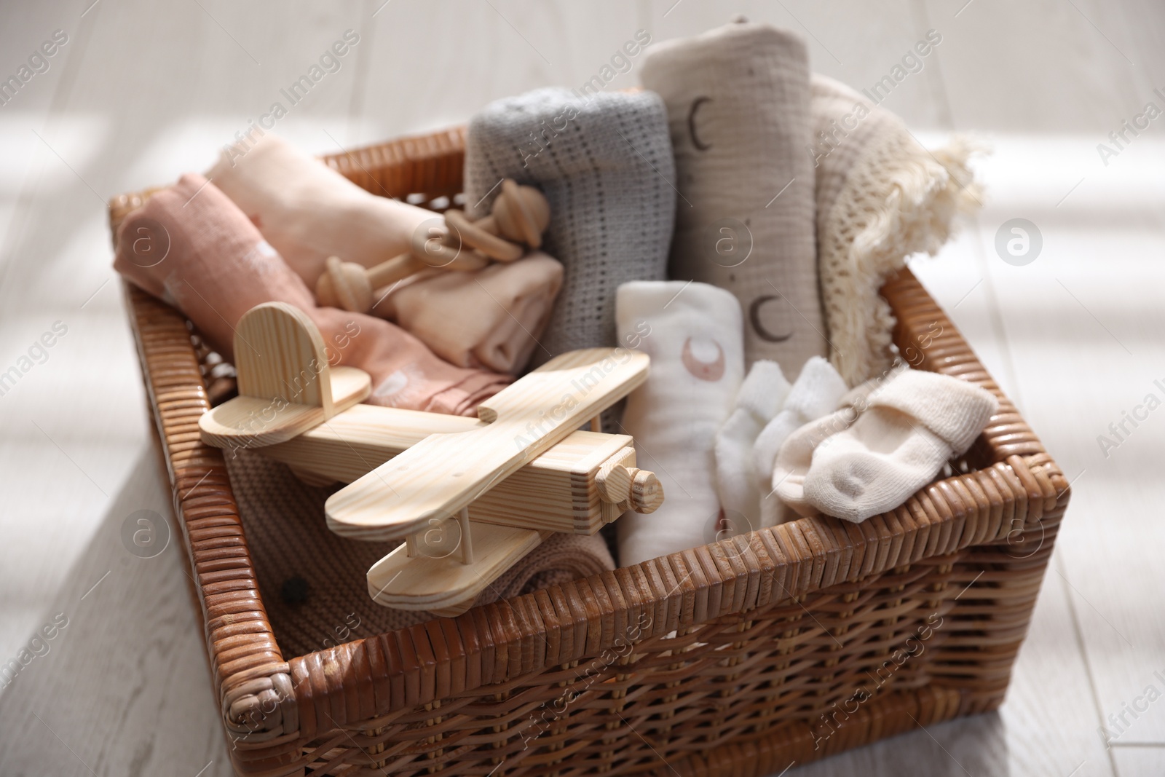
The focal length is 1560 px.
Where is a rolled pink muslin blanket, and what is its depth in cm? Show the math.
Location: (253, 271)
Edges: (127, 219), (477, 404)
Span in the image = √((477 - 127)² + (404 - 219)²) = 396 px
Actual span ≈ 19.2 cm
Depth = focal length × actual span / span in the image = 1560 × 19.2 / 396 = 75.6 cm
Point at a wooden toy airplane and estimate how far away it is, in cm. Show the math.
Location: (437, 456)
Edges: (207, 415), (661, 502)
Span in the image = √((661 - 207)² + (502 - 415)²) = 462 px
Actual span ≈ 19.5 cm
Depth = focal length × actual span / span in the image = 1560 × 19.5 / 462 = 65.8 cm
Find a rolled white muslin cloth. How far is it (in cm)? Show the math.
Location: (678, 407)
Edges: (671, 551), (685, 283)
Span in the image = √((685 - 671)² + (551 - 283)²) = 268 px
Actual span ≈ 13.0 cm
Depth = focal length × actual span / span in the image = 1560 × 13.0 / 268 = 75.7 cm
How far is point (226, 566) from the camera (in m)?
0.646
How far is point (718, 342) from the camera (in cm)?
77.2
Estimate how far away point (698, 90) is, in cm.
81.7
